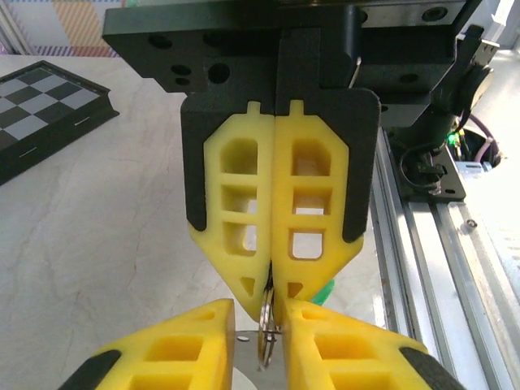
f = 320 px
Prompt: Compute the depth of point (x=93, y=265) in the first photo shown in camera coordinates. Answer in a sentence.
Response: The image puts point (x=93, y=265) in the first photo shown at a depth of 314 millimetres.

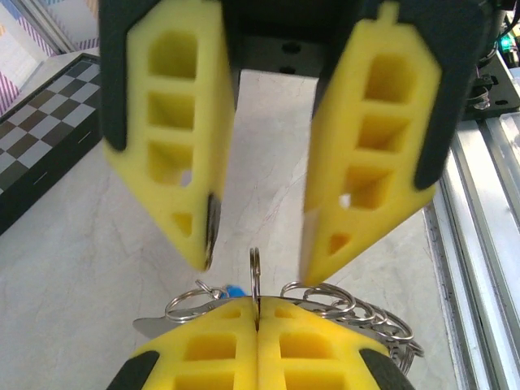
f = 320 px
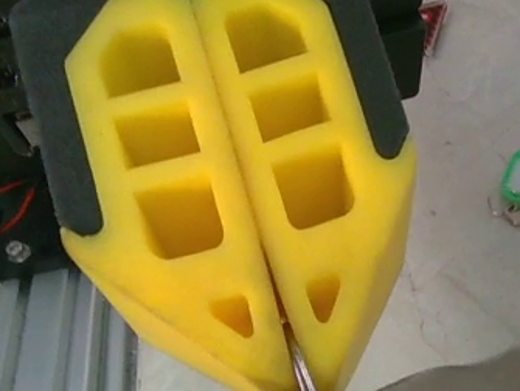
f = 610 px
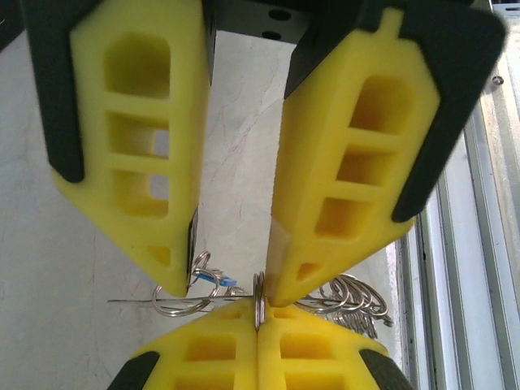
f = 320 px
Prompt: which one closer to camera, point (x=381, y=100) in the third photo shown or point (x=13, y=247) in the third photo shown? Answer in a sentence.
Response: Of point (x=381, y=100) in the third photo shown and point (x=13, y=247) in the third photo shown, the shallower in depth is point (x=381, y=100) in the third photo shown.

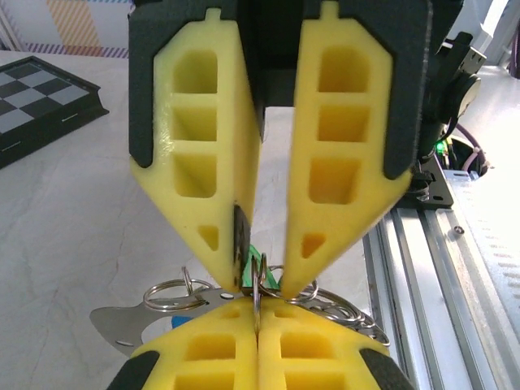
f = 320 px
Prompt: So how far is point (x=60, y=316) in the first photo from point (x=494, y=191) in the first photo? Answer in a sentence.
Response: From point (x=60, y=316) in the first photo to point (x=494, y=191) in the first photo it is 470 millimetres.

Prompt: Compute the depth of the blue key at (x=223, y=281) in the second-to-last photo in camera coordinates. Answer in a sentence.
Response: The camera sees the blue key at (x=223, y=281) in the second-to-last photo at a depth of 258 millimetres.

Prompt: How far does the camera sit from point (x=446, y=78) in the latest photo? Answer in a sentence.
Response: Measured from the camera, point (x=446, y=78) in the latest photo is 304 millimetres away.

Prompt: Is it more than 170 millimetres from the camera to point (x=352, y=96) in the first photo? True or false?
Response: False

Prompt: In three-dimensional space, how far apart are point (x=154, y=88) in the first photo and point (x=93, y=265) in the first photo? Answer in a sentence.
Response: As the crow flies, point (x=154, y=88) in the first photo to point (x=93, y=265) in the first photo is 336 millimetres.

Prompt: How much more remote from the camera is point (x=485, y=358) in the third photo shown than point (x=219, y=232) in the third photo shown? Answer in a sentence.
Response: Point (x=485, y=358) in the third photo shown is farther from the camera than point (x=219, y=232) in the third photo shown by 191 millimetres.

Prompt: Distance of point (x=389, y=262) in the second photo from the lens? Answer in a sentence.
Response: The depth of point (x=389, y=262) in the second photo is 266 millimetres.

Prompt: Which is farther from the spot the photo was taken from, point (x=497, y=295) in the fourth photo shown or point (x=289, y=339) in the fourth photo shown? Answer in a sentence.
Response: When point (x=497, y=295) in the fourth photo shown and point (x=289, y=339) in the fourth photo shown are compared by camera distance, the farther is point (x=497, y=295) in the fourth photo shown.

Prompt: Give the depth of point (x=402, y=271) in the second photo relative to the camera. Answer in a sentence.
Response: Measured from the camera, point (x=402, y=271) in the second photo is 259 millimetres away.

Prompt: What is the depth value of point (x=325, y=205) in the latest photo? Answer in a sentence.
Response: The z-distance from the camera to point (x=325, y=205) in the latest photo is 69 millimetres.

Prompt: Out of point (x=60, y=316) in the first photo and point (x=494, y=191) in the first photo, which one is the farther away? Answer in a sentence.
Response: Of point (x=60, y=316) in the first photo and point (x=494, y=191) in the first photo, the one sitting further away is point (x=494, y=191) in the first photo.

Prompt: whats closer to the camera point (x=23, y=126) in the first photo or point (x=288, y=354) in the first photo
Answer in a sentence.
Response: Comparing how far point (x=23, y=126) in the first photo and point (x=288, y=354) in the first photo are from the camera, the nearer is point (x=288, y=354) in the first photo.

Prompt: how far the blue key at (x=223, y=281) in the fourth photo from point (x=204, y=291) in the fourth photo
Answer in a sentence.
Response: The blue key at (x=223, y=281) in the fourth photo and point (x=204, y=291) in the fourth photo sit about 18 millimetres from each other.

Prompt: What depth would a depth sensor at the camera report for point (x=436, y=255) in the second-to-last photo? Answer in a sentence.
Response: Measured from the camera, point (x=436, y=255) in the second-to-last photo is 255 millimetres away.

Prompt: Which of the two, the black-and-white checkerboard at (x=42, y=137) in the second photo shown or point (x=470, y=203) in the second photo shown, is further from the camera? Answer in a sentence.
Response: Comparing point (x=470, y=203) in the second photo shown and the black-and-white checkerboard at (x=42, y=137) in the second photo shown, the more distant object is the black-and-white checkerboard at (x=42, y=137) in the second photo shown.

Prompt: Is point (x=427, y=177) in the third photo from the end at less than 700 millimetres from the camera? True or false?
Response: True

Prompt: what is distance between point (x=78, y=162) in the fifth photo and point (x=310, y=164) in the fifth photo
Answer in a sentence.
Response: The vector from point (x=78, y=162) in the fifth photo to point (x=310, y=164) in the fifth photo has a length of 410 millimetres.

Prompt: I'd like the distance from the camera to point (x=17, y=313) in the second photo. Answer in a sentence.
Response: The depth of point (x=17, y=313) in the second photo is 335 millimetres.

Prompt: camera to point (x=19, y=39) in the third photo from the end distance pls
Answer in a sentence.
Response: Point (x=19, y=39) in the third photo from the end lies at roughly 92 millimetres from the camera.

